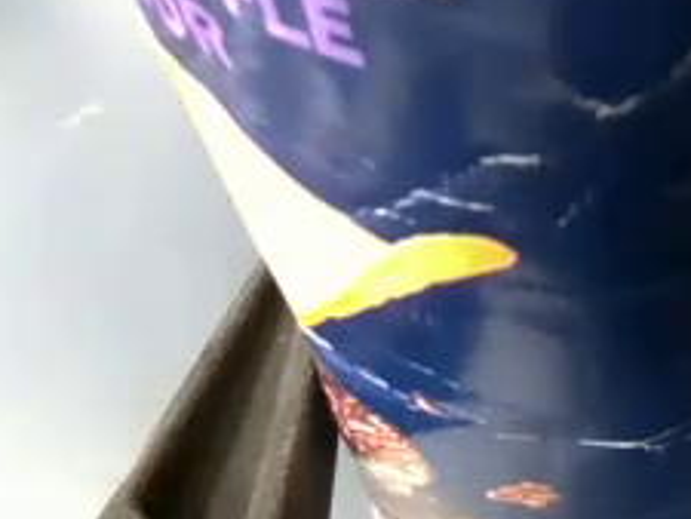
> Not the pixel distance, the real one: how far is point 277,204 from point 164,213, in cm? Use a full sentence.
The distance of point 277,204 from point 164,213 is about 14.2 centimetres.
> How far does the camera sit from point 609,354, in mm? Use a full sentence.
The distance between the lens and point 609,354 is 66 millimetres.
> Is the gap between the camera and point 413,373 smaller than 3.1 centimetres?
No
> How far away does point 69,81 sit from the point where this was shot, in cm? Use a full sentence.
Along the camera's viewing axis, point 69,81 is 23.8 centimetres out.
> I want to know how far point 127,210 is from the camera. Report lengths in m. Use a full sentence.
The range from the camera to point 127,210 is 0.210 metres.
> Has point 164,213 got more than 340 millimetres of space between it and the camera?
No
